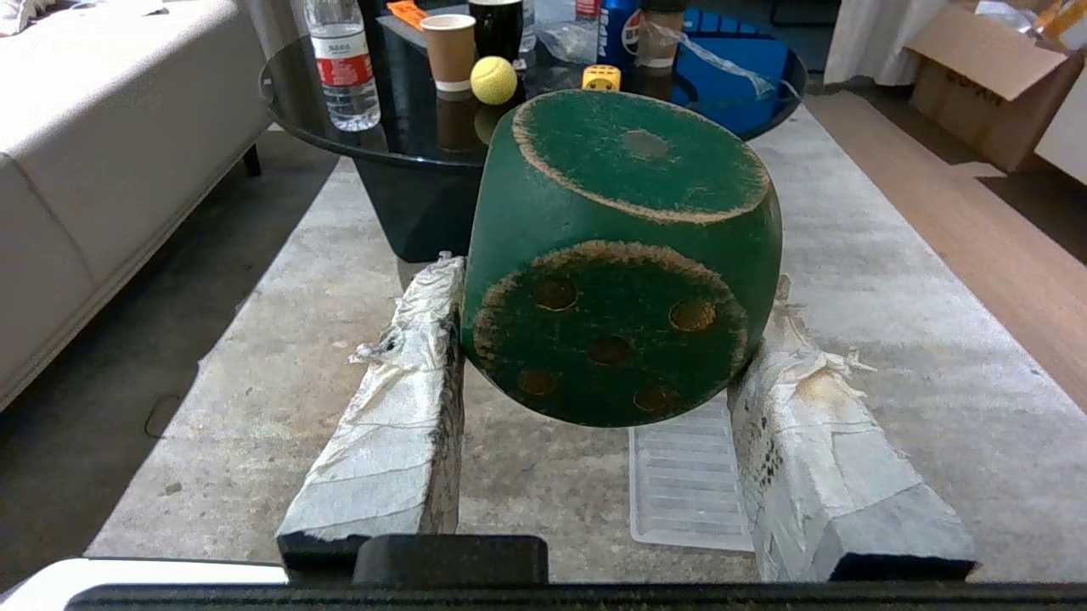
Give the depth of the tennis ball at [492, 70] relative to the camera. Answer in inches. 29.4
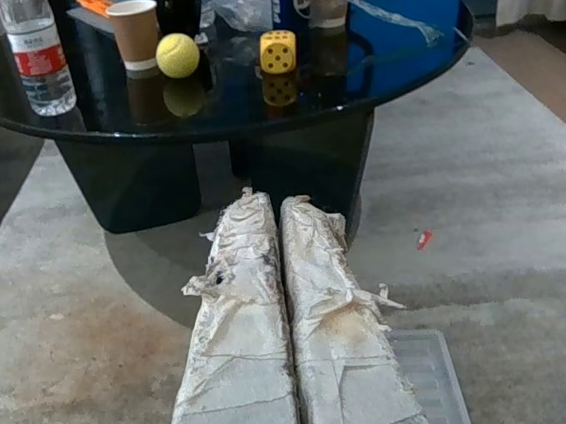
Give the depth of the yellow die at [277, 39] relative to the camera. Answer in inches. 30.2
